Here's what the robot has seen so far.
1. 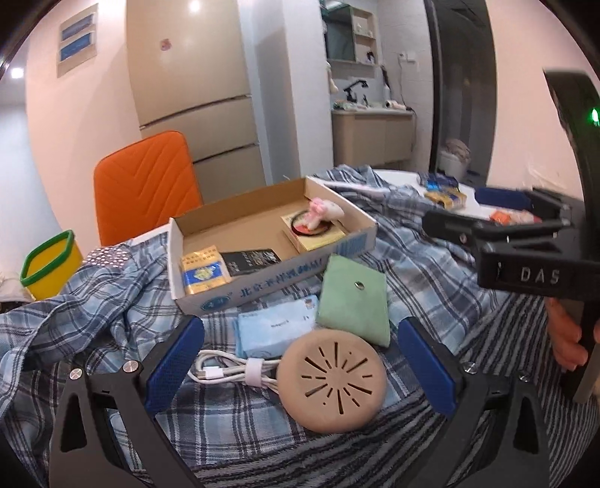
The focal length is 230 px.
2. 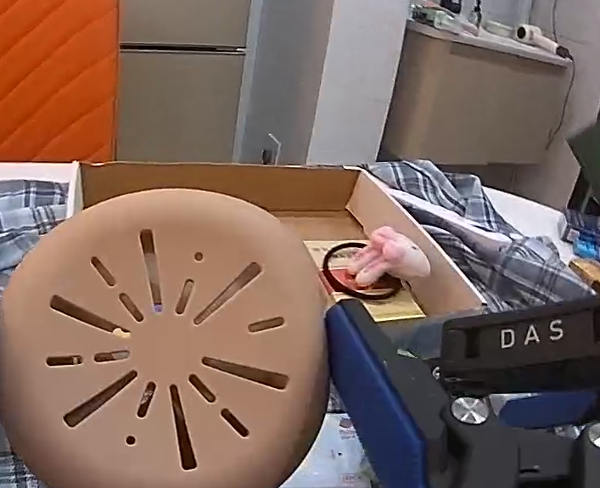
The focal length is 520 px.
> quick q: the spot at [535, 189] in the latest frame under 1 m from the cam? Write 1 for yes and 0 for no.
0
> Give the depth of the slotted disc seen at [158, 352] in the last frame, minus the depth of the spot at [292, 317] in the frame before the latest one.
-0.080 m
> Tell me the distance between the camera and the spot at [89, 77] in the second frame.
0.547 m
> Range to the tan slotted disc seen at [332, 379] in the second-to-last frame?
0.138 m
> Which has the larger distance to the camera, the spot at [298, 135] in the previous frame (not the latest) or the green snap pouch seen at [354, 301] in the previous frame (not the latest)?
the spot at [298, 135] in the previous frame (not the latest)
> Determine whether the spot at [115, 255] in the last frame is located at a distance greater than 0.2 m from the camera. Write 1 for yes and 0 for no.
0
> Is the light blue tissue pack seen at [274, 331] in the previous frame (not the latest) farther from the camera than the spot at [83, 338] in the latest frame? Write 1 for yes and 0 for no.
1
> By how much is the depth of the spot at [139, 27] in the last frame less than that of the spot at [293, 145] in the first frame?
0.280 m
